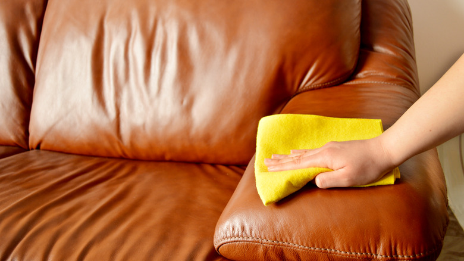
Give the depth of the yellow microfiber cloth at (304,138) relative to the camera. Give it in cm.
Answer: 74.6
